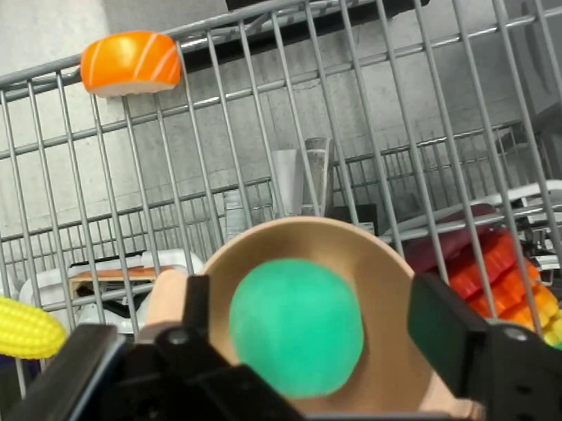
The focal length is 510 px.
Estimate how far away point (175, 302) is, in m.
0.157
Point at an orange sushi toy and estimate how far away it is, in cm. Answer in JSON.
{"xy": [132, 62], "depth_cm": 28.1}
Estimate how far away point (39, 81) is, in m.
0.329
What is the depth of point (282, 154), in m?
0.874
